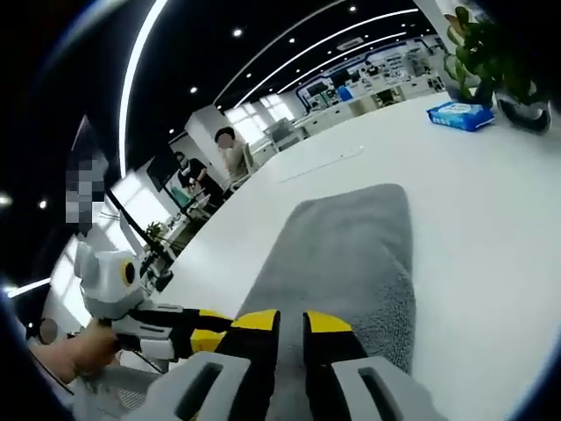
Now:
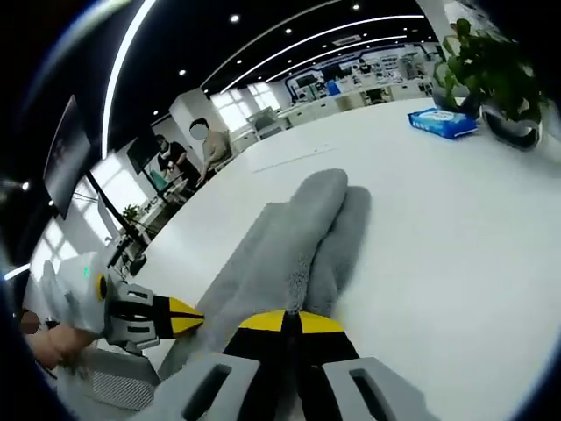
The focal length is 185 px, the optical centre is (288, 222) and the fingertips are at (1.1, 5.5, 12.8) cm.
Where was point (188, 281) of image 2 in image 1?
[219, 296]
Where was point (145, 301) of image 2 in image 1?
[174, 310]
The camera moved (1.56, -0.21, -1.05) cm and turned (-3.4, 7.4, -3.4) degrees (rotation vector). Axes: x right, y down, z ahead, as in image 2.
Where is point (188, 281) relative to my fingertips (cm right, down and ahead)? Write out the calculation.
Match in image 1: (219, 296)
Lens distortion: too large to triangulate
Depth ≈ 28.4 cm
Right of the camera ≈ -17.7 cm
Down from the camera ≈ 10.4 cm
Offset = (right, down, depth) - fingertips = (-17.7, 10.4, 28.4) - (1.1, 5.5, 12.8) = (-18.8, 4.9, 15.6) cm
Between the fingers? no
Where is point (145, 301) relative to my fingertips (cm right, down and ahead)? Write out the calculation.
Match in image 1: (174, 310)
Lens distortion: too large to triangulate
Depth ≈ 15.6 cm
Right of the camera ≈ -16.8 cm
Down from the camera ≈ 9.3 cm
Offset = (right, down, depth) - fingertips = (-16.8, 9.3, 15.6) - (1.1, 5.5, 12.8) = (-17.9, 3.8, 2.8) cm
Between the fingers? no
